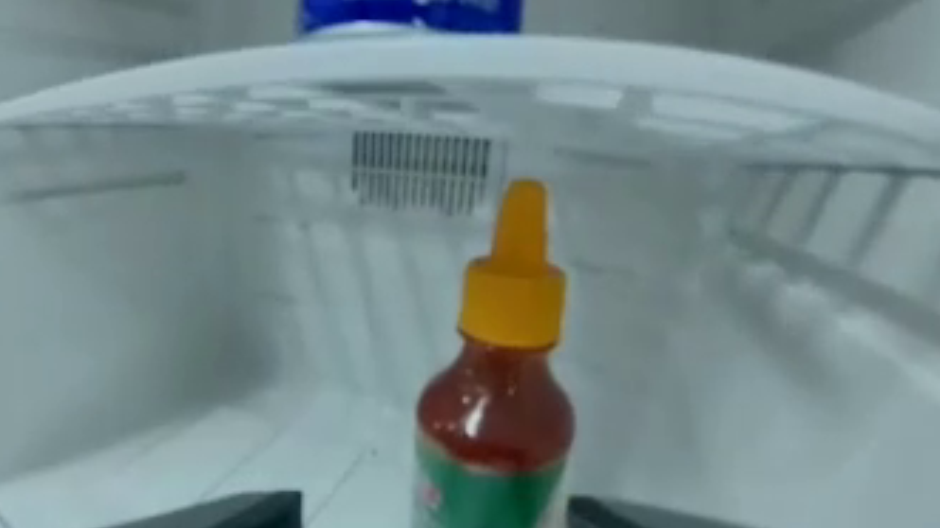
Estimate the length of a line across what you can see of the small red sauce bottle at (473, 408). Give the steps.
Physical size ≈ 5.0 cm
Endpoints: (418, 405), (571, 414)
Size in pixels = √((571 - 418)² + (414 - 405)²) = 153 px
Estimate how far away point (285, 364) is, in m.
0.326
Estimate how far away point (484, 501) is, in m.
0.126
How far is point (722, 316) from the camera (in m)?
0.172
